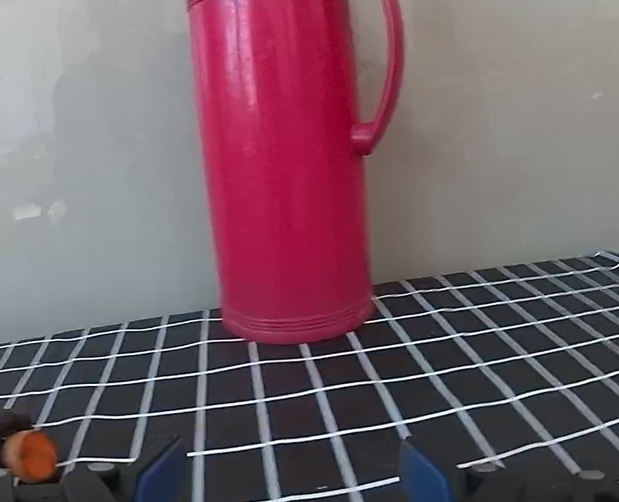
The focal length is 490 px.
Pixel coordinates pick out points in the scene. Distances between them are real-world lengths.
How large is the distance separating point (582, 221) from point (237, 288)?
1.396 feet

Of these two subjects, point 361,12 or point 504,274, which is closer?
point 361,12

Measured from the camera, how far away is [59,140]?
1.393 feet

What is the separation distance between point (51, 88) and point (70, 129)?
0.048m

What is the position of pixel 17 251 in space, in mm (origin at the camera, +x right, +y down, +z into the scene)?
(-294, -9, 438)

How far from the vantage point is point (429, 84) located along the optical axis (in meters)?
0.475

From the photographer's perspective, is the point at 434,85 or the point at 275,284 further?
the point at 434,85

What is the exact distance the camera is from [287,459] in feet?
0.804

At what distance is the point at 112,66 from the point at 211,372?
299mm

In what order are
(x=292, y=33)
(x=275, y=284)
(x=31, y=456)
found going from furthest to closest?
1. (x=275, y=284)
2. (x=292, y=33)
3. (x=31, y=456)

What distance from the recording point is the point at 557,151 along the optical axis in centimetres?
51.5

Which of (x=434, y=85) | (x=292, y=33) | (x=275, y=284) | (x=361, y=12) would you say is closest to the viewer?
(x=292, y=33)

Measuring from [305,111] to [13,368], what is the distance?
323 millimetres

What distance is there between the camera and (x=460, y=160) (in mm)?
499

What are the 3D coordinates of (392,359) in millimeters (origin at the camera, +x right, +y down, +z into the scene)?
(60, 76, 341)

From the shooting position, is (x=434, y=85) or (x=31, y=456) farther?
(x=434, y=85)

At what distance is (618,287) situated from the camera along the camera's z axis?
0.434m

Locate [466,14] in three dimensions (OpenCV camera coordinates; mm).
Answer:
(164, -255, 462)

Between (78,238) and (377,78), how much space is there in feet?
1.078

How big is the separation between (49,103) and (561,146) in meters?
0.546

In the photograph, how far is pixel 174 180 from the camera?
0.455 m

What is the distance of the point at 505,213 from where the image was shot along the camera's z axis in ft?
1.707

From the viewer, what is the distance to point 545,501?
0.243ft
